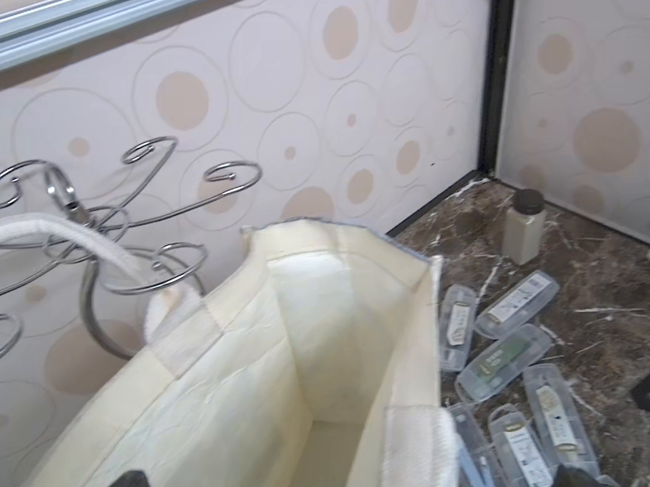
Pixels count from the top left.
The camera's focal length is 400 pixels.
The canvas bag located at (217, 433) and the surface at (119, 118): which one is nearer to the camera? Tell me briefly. The canvas bag located at (217, 433), it seems.
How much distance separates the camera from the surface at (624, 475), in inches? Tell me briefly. Estimated at 15.1 inches.
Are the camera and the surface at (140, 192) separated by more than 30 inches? nope
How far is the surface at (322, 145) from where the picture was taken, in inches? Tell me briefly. The surface at (322, 145) sits about 23.5 inches away.
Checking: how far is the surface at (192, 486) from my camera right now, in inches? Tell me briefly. That's 11.1 inches.
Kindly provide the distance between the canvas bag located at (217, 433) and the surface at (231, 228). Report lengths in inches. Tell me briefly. I get 12.2 inches.
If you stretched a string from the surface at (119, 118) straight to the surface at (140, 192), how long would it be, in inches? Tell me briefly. roughly 3.1 inches
